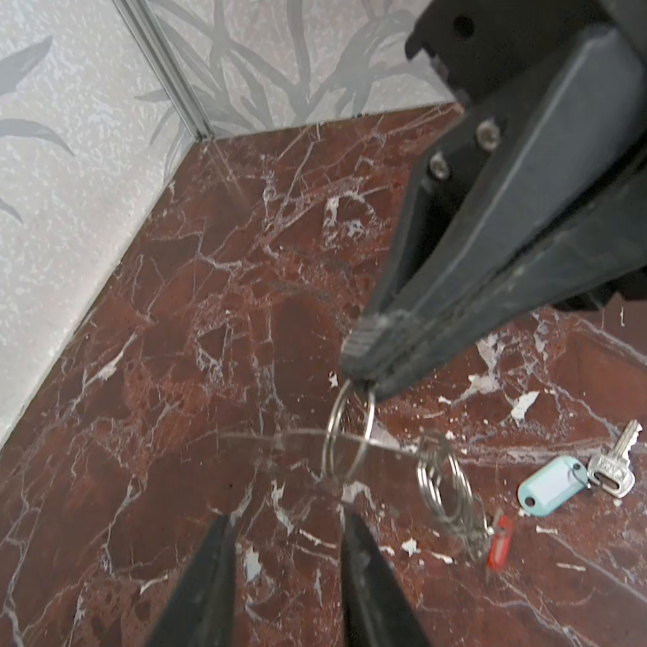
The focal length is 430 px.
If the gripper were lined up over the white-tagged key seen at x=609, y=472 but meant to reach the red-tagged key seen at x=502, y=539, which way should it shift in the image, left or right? left
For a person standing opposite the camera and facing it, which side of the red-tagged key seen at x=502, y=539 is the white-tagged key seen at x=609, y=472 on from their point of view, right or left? left
